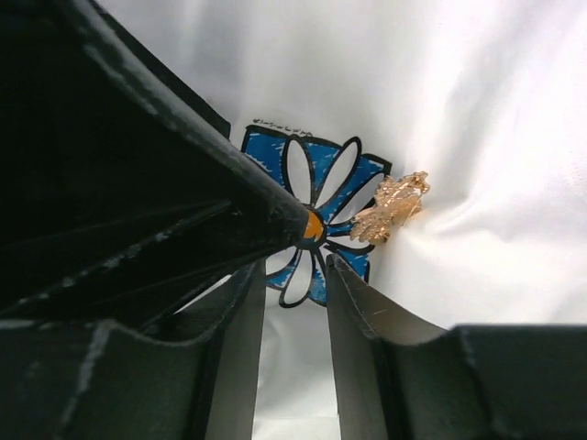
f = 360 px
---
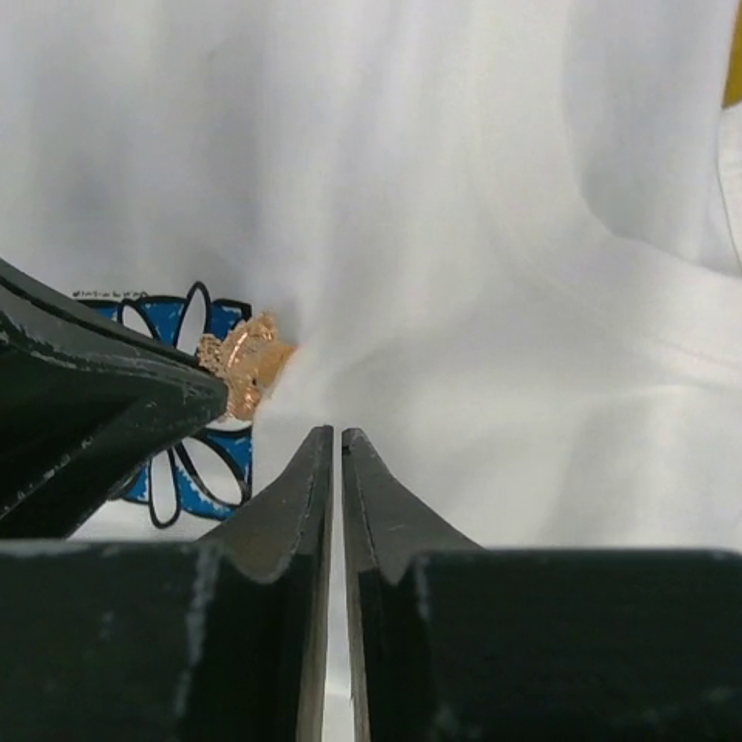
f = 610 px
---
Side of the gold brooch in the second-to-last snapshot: right.
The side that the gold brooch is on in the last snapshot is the left.
